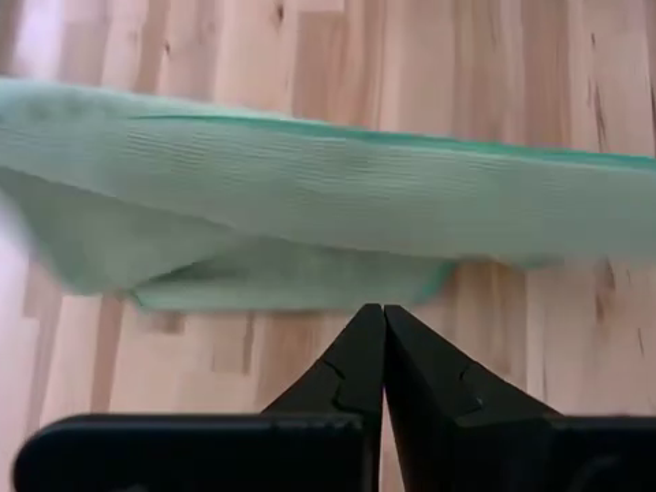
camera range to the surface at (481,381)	2.6 inches
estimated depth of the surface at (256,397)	10.8 inches
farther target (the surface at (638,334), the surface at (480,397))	The surface at (638,334)
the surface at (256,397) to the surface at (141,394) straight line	2.9 inches
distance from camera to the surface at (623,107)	11.3 inches
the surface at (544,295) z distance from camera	10.6 inches
